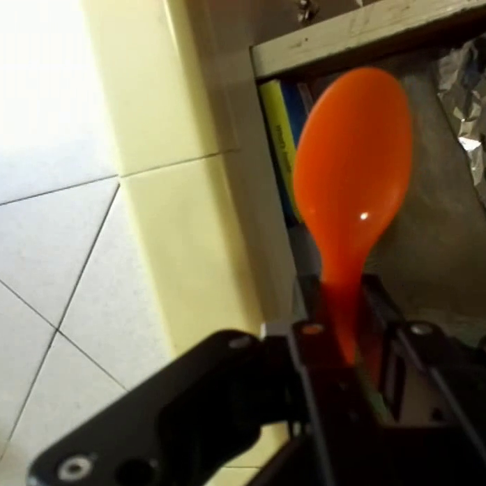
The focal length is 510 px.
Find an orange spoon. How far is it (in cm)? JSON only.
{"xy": [353, 150], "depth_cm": 14.7}
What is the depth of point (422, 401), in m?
0.11
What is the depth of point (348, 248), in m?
0.15
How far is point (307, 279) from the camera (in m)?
0.16
